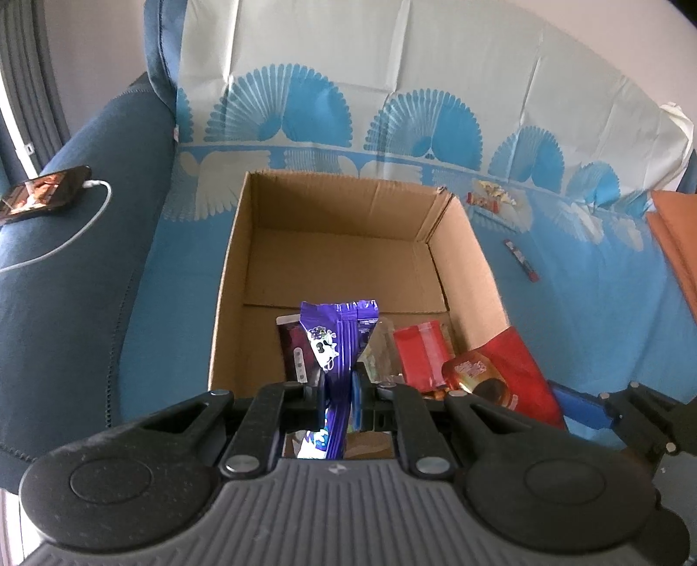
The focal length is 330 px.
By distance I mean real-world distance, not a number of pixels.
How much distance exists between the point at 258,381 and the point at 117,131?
0.435 meters

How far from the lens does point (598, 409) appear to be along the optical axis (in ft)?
0.445

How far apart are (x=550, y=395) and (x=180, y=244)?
49.8cm

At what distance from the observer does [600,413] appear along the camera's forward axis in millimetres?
134

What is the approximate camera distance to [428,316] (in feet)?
1.376

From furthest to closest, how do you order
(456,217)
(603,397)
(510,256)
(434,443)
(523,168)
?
(523,168) > (510,256) > (456,217) > (603,397) > (434,443)

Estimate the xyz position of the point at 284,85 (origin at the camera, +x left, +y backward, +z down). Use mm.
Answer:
(101, -498, -374)

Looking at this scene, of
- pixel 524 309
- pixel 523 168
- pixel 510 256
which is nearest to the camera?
pixel 524 309

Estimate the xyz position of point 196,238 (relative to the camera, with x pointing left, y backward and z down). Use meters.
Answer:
(0.223, -0.466, -0.082)

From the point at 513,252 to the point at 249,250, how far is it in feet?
1.564

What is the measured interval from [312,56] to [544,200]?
2.105 feet

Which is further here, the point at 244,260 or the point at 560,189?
the point at 560,189

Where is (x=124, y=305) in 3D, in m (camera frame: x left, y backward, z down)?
(0.285, -0.361, 0.019)

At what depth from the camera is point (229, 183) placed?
1.715 ft

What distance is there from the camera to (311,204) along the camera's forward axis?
1.409 feet

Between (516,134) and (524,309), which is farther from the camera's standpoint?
(516,134)

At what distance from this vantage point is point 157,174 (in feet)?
1.466

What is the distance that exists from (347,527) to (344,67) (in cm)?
63.7

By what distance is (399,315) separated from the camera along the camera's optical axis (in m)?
0.414

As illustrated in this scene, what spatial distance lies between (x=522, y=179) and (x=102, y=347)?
0.890 m

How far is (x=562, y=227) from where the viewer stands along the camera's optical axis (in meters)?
0.646

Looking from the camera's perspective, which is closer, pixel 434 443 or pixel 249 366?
pixel 434 443

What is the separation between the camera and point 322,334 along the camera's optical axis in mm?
148
